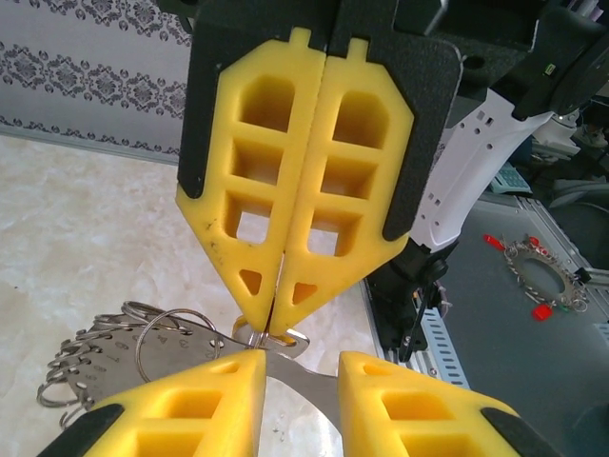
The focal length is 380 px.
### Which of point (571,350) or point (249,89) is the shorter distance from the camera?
Point (249,89)

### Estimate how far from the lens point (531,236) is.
About 82.3 cm

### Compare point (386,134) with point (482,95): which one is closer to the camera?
Point (386,134)

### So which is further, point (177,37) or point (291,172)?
Point (177,37)

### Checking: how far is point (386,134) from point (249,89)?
About 2.9 cm

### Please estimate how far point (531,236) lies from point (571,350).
About 28.6 cm

